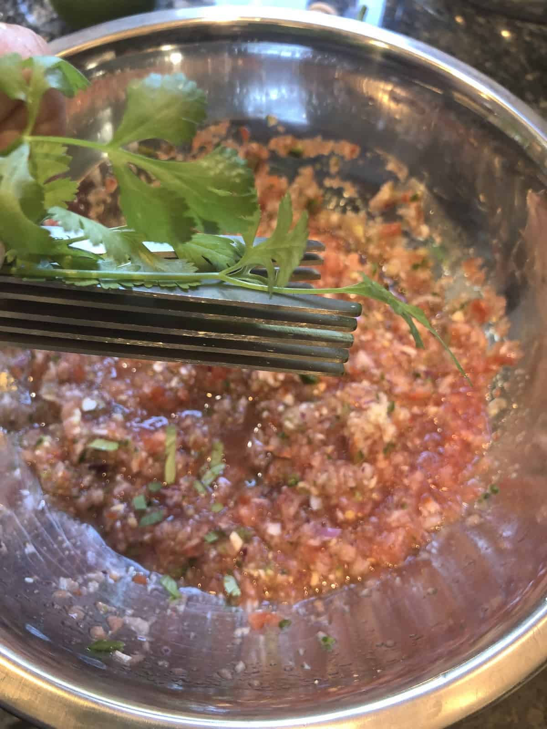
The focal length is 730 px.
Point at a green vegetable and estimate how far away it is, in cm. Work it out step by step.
Position in the image: (171, 454)
Opposite edges: (170, 483), (171, 425)
Span in pixels = √((171 − 170)² + (483 − 425)²) = 58 px
True span ≈ 2.0 cm
Depth = focal length × true span / span in pixels = 730 × 2.0 / 58 = 25.2 cm
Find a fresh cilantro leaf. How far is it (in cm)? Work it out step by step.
Position in the image: (115, 242)
Opposite edges: (48, 211), (189, 273)
Span in pixels = √((189 − 48)² + (273 − 211)²) = 154 px
True span ≈ 4.0 cm
Depth = focal length × true span / span in pixels = 730 × 4.0 / 154 = 19.0 cm
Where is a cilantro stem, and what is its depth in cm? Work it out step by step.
Position in the image: (115, 275)
Opposite edges: (12, 272), (218, 278)
Span in pixels = √((218 − 12)² + (278 − 272)²) = 206 px
True span ≈ 5.5 cm
Depth = focal length × true span / span in pixels = 730 × 5.5 / 206 = 19.5 cm
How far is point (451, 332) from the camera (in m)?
0.278
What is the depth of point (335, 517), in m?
0.248
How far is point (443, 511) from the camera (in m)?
0.246
